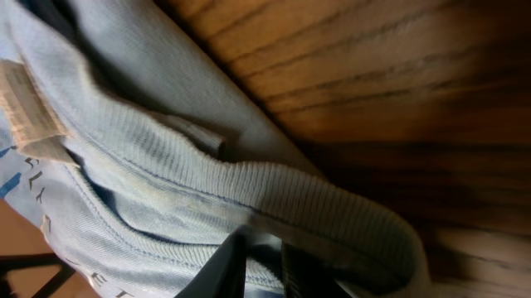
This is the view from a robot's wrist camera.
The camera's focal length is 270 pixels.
Input: To aim at the small tag at (37, 128), must I shift up or down in what my camera sees?
Output: up
Input: What's the horizontal offset of the cloth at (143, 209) from the tool tip in this view? No need to be exact. Say it as you would aloud.
Output: left five centimetres
Input: Is the small tag at (37, 128) left or right of the robot hand?
Output: left
Input: From this vantage point, how far off is the cloth? No need to be exact. Say it as you would aloud.
Output: eleven centimetres
Input: After going 8.2 centimetres forward, am I still short of the small tag at (37, 128)?
Output: no
